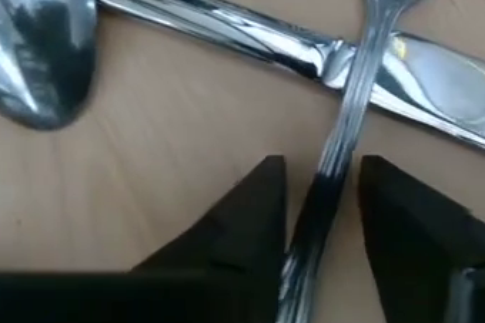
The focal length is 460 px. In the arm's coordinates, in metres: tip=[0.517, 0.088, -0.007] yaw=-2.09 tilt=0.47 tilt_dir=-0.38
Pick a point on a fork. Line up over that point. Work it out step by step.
Fork: pixel (377, 13)
Where the gripper would land: (325, 177)
Error right in the picture ≈ 0.011 m
Error up in the picture ≈ 0.036 m
Picture right, in the arm's axes = (cos(yaw), sin(yaw)) = (cos(-2.09), sin(-2.09)) = (-0.496, -0.868)
Picture up, in the arm's axes = (-sin(yaw), cos(yaw)) = (0.868, -0.496)
Move = error right × picture right + error up × picture up = 0.011 × (-0.496, -0.868) + 0.036 × (0.868, -0.496) = (0.026, -0.027) m
New position = tip + move = (0.517, 0.088) + (0.026, -0.027) = (0.543, 0.061) m
Distance to move = √(0.026² + (-0.027)²) = 0.037 m
Lined up before moving (within 0.02 m)? 0.037 ≥ 0.02, so no
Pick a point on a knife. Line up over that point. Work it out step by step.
Knife: pixel (427, 93)
Where the gripper would land: (325, 177)
Error right in the picture ≈ 0.022 m
Error up in the picture ≈ 0.018 m
Picture right, in the arm's axes = (cos(yaw), sin(yaw)) = (cos(-2.09), sin(-2.09)) = (-0.496, -0.868)
Picture up, in the arm's axes = (-sin(yaw), cos(yaw)) = (0.868, -0.496)
Move = error right × picture right + error up × picture up = 0.022 × (-0.496, -0.868) + 0.018 × (0.868, -0.496) = (0.005, -0.028) m
New position = tip + move = (0.517, 0.088) + (0.005, -0.028) = (0.522, 0.060) m
Distance to move = √(0.005² + (-0.028)²) = 0.028 m
Lined up before moving (within 0.02 m)? 0.028 ≥ 0.02, so no
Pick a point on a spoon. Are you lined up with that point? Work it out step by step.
Spoon: pixel (7, 0)
Where the gripper would land: (325, 177)
Error right in the picture ≈ -0.071 m
Error up in the picture ≈ 0.039 m
Picture right, in the arm's axes = (cos(yaw), sin(yaw)) = (cos(-2.09), sin(-2.09)) = (-0.496, -0.868)
Picture up, in the arm's axes = (-sin(yaw), cos(yaw)) = (0.868, -0.496)
Move = error right × picture right + error up × picture up = -0.071 × (-0.496, -0.868) + 0.039 × (0.868, -0.496) = (0.069, 0.042) m
New position = tip + move = (0.517, 0.088) + (0.069, 0.042) = (0.586, 0.130) m
Distance to move = √(0.069² + 0.042²) = 0.081 m
Lined up (within 0.02 m)? 0.081 ≥ 0.02, so no
